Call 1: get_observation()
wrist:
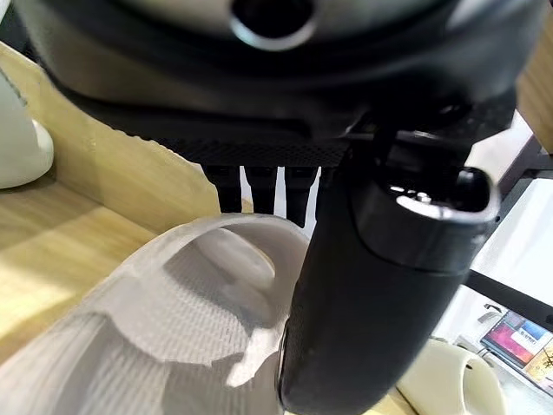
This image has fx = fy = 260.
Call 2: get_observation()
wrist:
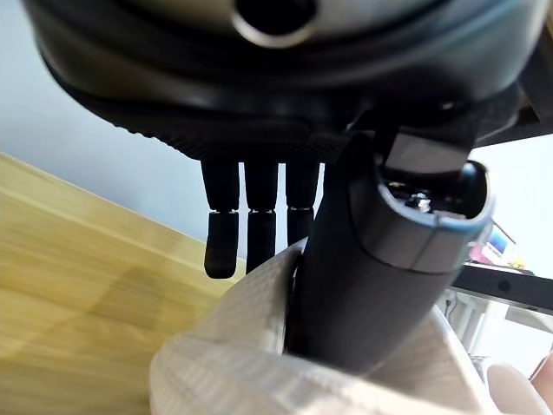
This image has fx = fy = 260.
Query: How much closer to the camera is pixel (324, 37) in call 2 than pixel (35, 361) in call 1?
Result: 2.0 inches
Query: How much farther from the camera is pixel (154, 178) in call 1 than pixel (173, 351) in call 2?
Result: 7.8 inches
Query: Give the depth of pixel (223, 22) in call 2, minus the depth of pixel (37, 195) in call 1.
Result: -7.0 inches
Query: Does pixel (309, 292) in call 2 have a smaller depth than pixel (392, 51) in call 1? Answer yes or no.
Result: no
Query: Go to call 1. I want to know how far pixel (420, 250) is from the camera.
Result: 1.9 inches
